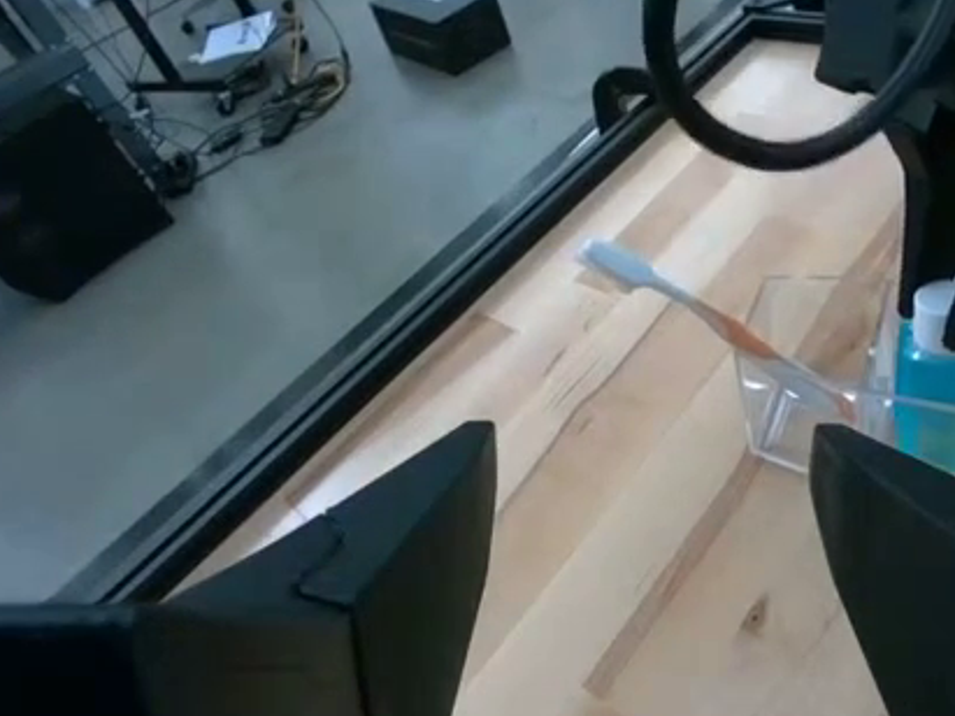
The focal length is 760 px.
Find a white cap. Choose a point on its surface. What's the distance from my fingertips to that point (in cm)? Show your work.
Where the fingertips would meet: pixel (655, 452), depth ≈ 11.0 cm
White cap: pixel (937, 294), depth ≈ 29.0 cm
Ahead = object depth - fingertip depth = 29.0 - 11.0 = 18.0 cm
Right of the fingertips ≈ 12.6 cm
Down from the fingertips ≈ -2.9 cm
Distance = √(ahead² + right² + down²) = √(18.0² + 12.6² + (-2.9)²) = 22.2 cm
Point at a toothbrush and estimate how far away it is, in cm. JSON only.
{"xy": [607, 256], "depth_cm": 29.4}
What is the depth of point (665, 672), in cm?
32.7
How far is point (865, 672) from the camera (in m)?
0.307
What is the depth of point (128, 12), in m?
2.936
